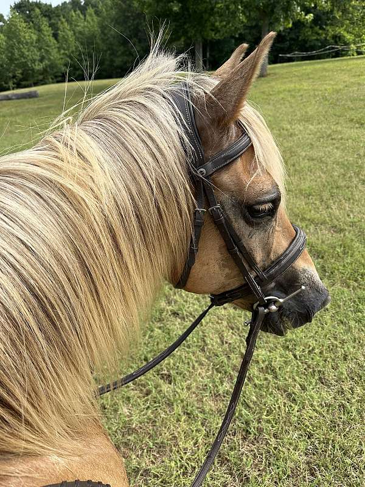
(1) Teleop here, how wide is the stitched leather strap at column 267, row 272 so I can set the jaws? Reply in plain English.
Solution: 2.5 centimeters
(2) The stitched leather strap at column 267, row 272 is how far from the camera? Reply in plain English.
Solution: Maybe 76.7 centimeters.
